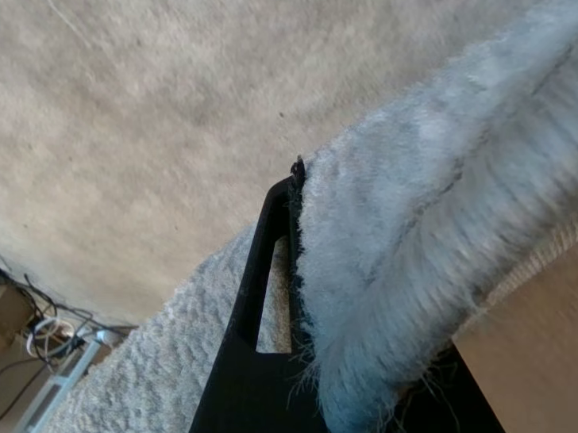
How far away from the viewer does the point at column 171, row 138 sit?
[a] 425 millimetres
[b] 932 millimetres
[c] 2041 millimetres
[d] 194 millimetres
a
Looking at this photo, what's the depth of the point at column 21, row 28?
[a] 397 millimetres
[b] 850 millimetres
a
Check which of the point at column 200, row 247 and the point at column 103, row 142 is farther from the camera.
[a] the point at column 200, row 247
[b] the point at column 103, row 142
a
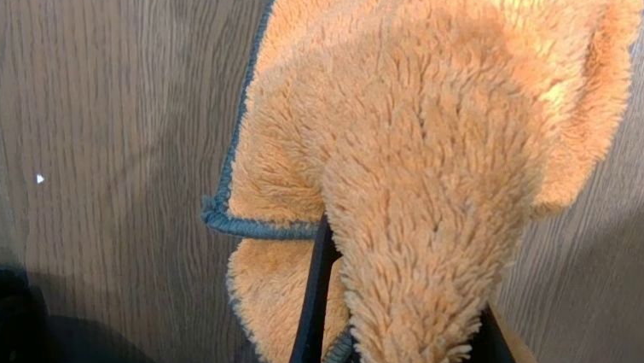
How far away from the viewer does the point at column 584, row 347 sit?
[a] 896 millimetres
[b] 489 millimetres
b
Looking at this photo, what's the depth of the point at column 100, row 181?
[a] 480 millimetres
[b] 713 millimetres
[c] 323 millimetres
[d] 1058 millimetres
a
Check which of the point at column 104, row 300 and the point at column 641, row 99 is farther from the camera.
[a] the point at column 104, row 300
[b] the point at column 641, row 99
a
